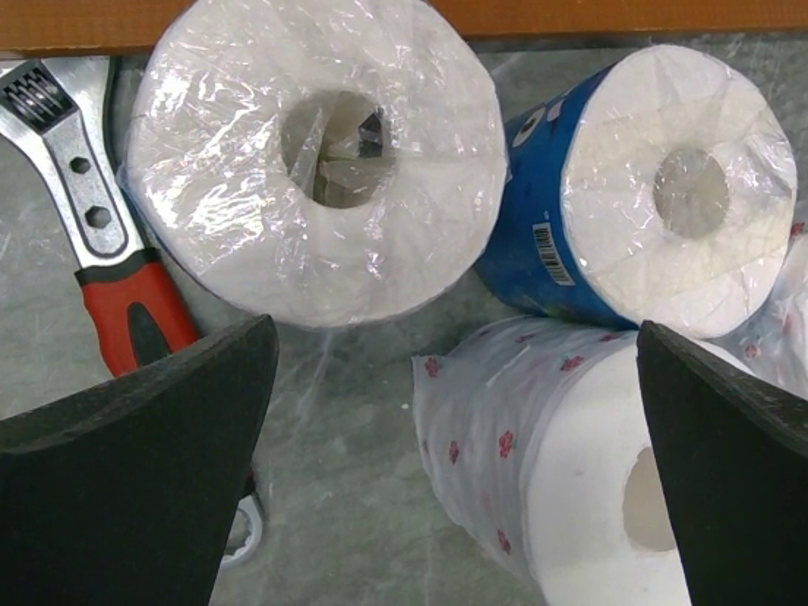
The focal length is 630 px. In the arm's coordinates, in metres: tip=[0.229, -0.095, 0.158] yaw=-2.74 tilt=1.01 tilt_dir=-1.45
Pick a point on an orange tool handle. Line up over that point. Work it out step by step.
Orange tool handle: pixel (133, 305)
Where the gripper would land: (401, 325)
Offset right in the picture ≈ -0.080 m
Offset up in the picture ≈ 0.004 m
Picture right, in the arm's axes = (cos(yaw), sin(yaw)) = (cos(-2.74), sin(-2.74)) = (-0.920, -0.391)
Picture up, in the arm's axes = (-sin(yaw), cos(yaw)) = (0.391, -0.920)
Move = offset right × picture right + offset up × picture up = -0.080 × (-0.920, -0.391) + 0.004 × (0.391, -0.920) = (0.075, 0.028) m
Goal = tip + move = (0.229, -0.095) + (0.075, 0.028) = (0.304, -0.067) m
Length of the move = √(0.075² + 0.028²) = 0.080 m
Lined up already (within 0.02 m)? 0.080 ≥ 0.02, so no
